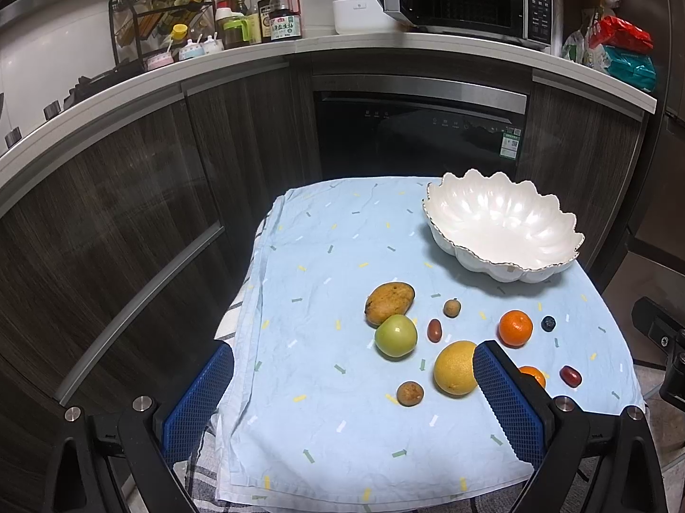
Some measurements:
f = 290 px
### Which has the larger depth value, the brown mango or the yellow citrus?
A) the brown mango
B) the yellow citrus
A

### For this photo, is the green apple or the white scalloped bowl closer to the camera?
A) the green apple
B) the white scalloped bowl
A

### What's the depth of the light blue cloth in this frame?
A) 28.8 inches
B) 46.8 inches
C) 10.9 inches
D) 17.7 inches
C

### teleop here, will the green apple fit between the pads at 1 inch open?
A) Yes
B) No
B

